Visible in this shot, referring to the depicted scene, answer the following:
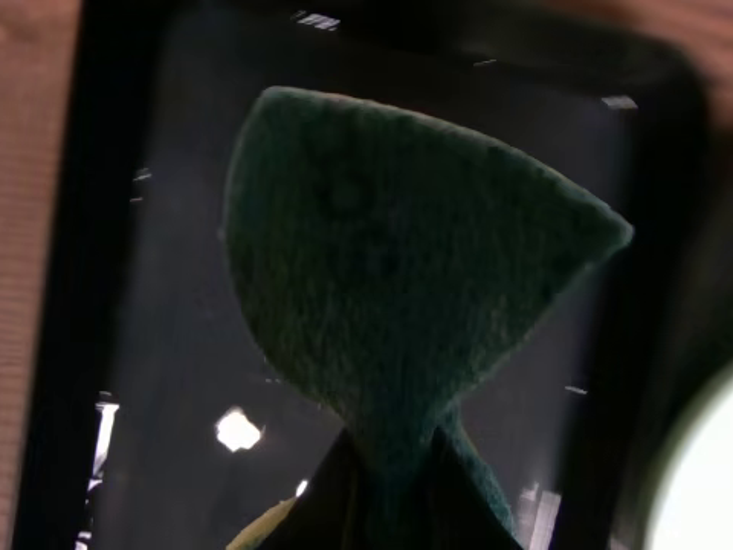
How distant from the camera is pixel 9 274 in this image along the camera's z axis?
17.9 cm

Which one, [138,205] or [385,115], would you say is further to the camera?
[138,205]

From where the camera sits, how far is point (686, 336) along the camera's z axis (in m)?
0.191

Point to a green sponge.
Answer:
(405, 262)

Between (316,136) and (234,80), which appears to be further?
(234,80)

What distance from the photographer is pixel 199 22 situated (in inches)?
6.79

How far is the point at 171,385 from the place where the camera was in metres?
0.183

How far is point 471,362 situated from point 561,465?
0.146m

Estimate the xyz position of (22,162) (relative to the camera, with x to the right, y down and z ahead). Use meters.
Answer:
(-0.118, -0.039, 0.175)

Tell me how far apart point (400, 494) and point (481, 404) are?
0.396 ft

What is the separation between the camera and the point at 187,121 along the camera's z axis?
0.572 ft

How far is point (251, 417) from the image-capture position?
18.6 cm

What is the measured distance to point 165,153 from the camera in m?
0.175

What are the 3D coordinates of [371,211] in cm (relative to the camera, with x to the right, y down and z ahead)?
(0.1, -0.9, 7.4)

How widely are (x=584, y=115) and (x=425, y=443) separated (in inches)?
6.04

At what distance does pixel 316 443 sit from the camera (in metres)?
0.189

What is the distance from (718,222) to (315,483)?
0.194m
